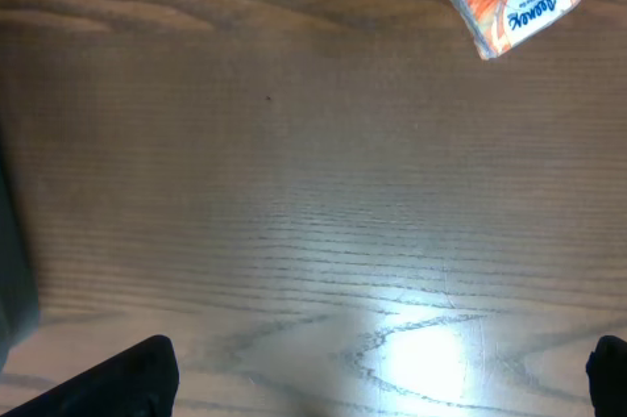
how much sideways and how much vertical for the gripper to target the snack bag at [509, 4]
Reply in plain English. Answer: Before approaching the snack bag, the arm must first move 6.6 centimetres to the right and 7.2 centimetres up.
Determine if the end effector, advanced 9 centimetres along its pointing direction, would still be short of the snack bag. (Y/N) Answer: Y
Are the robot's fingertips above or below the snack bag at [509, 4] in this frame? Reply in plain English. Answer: In the frame, the robot's fingertips are below the snack bag at [509, 4].
